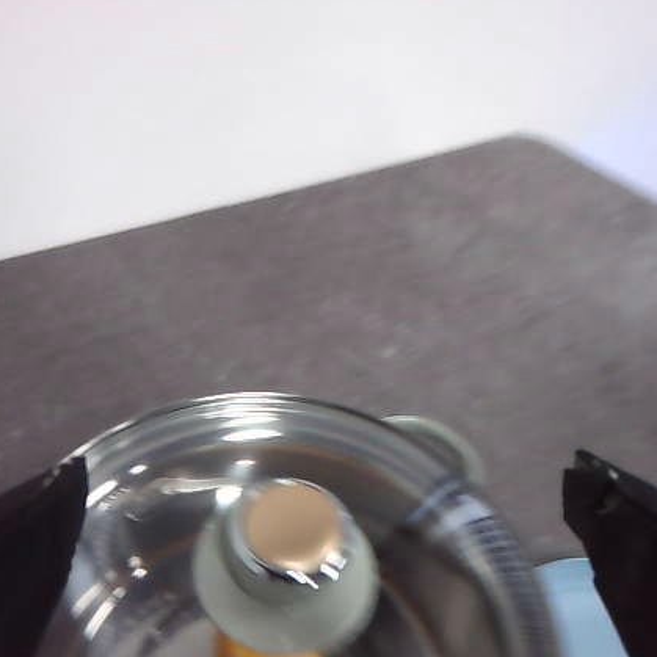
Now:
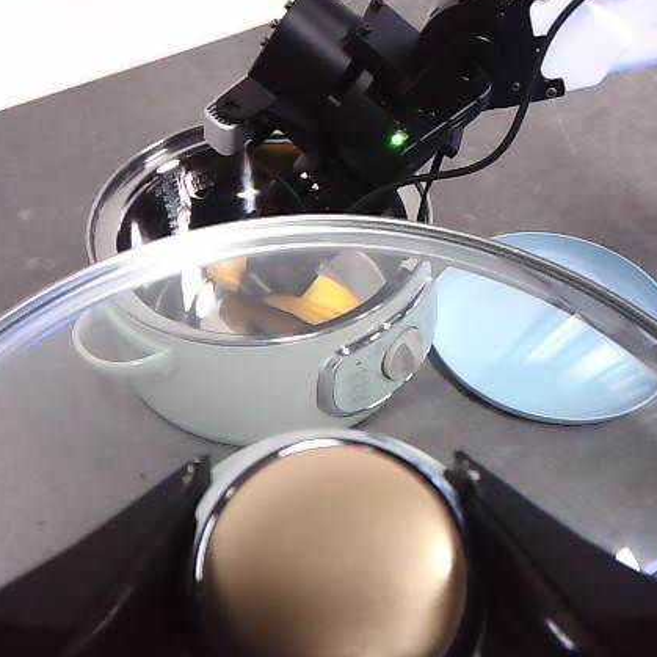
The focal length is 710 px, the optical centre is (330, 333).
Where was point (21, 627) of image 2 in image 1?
on the gripper
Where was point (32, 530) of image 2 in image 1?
out of view
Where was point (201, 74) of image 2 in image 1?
[130, 270]
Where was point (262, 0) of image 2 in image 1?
[209, 184]
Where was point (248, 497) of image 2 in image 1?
moved
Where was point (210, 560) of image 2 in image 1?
moved
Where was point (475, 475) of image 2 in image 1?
on the gripper
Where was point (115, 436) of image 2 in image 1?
out of view
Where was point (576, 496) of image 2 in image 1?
out of view
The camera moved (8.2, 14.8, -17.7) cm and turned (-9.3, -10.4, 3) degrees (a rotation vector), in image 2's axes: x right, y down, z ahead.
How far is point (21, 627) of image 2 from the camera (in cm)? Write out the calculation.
Match in image 1: it moves with the camera, so can't triangulate
Depth by eye ≈ 6.7 cm
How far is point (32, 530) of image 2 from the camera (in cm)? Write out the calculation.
Match in image 1: out of view, so can't triangulate
Depth by eye ≈ 49.0 cm
